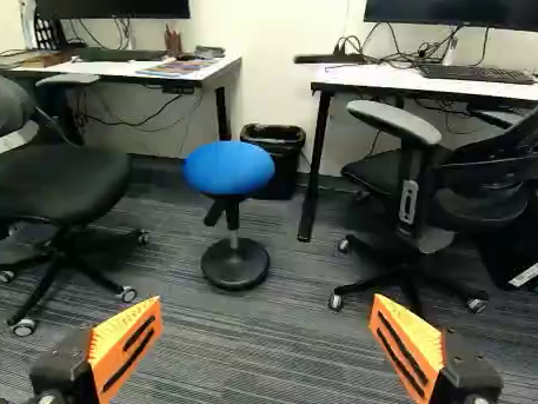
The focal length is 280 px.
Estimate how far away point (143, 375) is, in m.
0.968
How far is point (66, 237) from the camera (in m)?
1.246
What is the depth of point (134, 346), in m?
0.151
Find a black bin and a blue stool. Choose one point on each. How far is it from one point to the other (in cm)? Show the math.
Black bin: pixel (281, 143), depth ≈ 157.8 cm
Blue stool: pixel (227, 170), depth ≈ 88.9 cm
Difference across the image ≈ 39.7 cm
Depth difference = 157.8 - 88.9 = 68.9 cm
Straight-line distance = √(difference across the image² + depth difference²) = √(39.7² + 68.9²) = 79.5 cm
